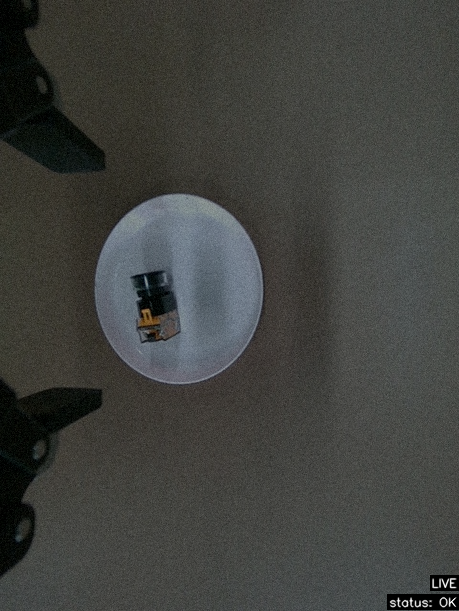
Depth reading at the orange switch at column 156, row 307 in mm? 352
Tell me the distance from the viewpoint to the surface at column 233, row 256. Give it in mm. 357
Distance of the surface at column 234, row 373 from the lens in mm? 364
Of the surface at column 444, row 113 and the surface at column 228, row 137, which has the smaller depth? surface at column 444, row 113
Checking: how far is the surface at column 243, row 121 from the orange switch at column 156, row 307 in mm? 196
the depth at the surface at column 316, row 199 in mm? 331
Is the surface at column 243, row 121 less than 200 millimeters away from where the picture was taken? No
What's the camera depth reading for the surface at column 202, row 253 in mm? 369
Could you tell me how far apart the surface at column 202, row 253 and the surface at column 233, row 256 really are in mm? 34
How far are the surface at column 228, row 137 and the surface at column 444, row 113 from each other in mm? 184
